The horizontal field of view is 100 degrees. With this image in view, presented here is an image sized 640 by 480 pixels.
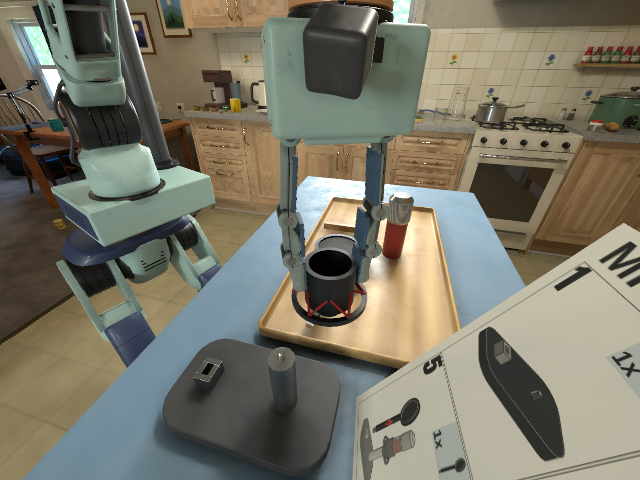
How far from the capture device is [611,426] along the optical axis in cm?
13.1

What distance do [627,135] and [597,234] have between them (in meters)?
0.686

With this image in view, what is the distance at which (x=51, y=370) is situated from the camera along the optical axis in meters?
1.263

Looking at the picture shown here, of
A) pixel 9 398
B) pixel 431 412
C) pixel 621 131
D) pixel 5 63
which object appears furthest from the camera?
pixel 5 63

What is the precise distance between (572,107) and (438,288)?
8.274 ft

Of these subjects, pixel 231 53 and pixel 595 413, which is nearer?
pixel 595 413

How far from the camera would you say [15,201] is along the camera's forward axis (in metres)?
2.839

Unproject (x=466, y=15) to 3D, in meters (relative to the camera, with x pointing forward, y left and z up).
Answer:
(1.925, -1.049, 1.607)

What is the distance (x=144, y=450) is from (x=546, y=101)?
2900 mm

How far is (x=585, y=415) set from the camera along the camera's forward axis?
0.465 feet

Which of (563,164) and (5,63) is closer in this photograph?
(563,164)

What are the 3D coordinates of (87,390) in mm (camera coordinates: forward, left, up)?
(1186, 1026, -664)

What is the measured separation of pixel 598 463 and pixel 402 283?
0.383 meters

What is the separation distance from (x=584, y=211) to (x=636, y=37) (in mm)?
1166

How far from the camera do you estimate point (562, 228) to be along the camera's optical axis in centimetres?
194.4

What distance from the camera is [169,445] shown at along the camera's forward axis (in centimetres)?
29.2

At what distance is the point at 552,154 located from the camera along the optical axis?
1.713 meters

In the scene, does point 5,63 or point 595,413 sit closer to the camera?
point 595,413

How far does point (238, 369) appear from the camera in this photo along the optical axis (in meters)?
0.348

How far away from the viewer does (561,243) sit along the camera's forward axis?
2.058 metres

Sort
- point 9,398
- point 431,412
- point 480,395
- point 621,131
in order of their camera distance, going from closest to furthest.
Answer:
point 480,395
point 431,412
point 9,398
point 621,131

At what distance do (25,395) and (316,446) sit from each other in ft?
5.311

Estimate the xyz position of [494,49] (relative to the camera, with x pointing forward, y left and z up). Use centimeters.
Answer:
(197.7, -128.3, 140.0)
